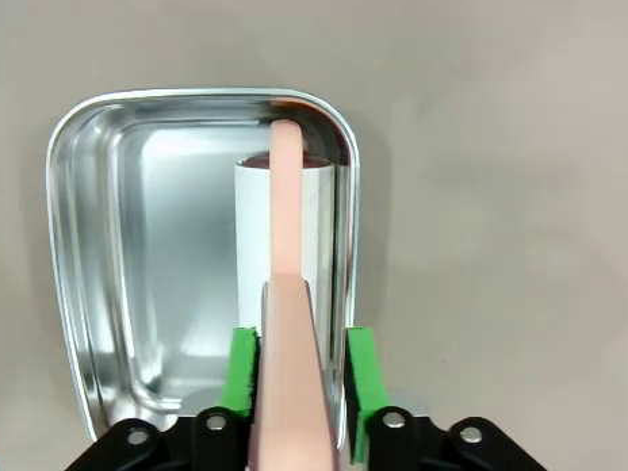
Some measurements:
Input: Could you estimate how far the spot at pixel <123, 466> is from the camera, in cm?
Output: I'd say 9.1 centimetres.
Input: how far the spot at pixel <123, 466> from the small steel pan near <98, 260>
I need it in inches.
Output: Approximately 6.1 inches.
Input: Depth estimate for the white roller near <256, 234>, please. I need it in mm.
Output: Roughly 202 millimetres from the viewpoint.
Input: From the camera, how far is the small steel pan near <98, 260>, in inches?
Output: Maybe 8.9 inches.
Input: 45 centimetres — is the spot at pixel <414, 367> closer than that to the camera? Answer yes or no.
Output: yes
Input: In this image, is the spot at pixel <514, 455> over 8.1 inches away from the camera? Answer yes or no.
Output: no
